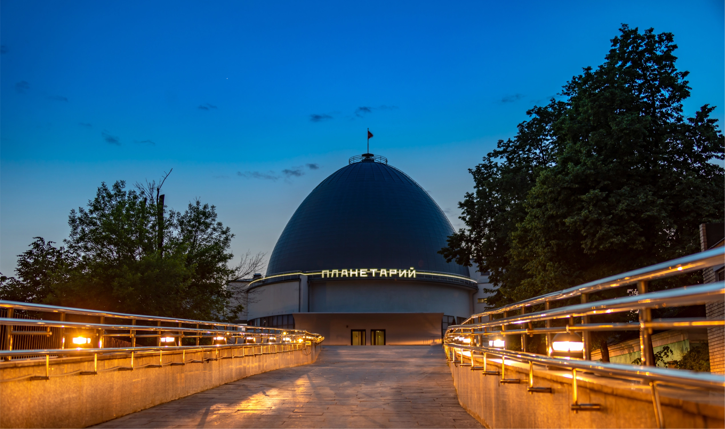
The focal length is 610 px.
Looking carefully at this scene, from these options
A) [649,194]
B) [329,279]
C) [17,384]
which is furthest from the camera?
[329,279]

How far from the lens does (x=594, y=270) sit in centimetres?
2247

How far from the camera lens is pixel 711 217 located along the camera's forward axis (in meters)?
20.6

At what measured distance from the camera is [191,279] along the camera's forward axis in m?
29.3

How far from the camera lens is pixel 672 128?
2194 cm

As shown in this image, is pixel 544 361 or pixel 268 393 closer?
pixel 544 361

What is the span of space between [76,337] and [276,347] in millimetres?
10183

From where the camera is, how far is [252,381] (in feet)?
49.5

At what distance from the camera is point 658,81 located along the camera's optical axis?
23.3 m

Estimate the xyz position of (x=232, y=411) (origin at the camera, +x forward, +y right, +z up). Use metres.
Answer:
(9.80, -2.08, -3.16)

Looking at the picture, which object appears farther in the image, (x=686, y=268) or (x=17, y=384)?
(x=17, y=384)

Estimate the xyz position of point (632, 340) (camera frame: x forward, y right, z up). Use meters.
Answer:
(22.80, 10.08, -4.70)

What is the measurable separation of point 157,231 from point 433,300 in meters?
34.8

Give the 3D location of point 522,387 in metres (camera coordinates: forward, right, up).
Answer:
(6.43, 1.68, -1.82)

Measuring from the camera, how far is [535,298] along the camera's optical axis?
661cm

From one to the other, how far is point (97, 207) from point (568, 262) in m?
22.9

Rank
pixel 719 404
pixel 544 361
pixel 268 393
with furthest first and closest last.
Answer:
1. pixel 268 393
2. pixel 544 361
3. pixel 719 404

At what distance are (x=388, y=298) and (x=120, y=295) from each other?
35870 millimetres

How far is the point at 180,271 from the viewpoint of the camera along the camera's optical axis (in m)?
27.2

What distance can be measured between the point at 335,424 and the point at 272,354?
37.5ft

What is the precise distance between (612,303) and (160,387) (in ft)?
28.6

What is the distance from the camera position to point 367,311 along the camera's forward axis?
57.9 metres

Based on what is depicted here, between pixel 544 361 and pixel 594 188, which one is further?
pixel 594 188
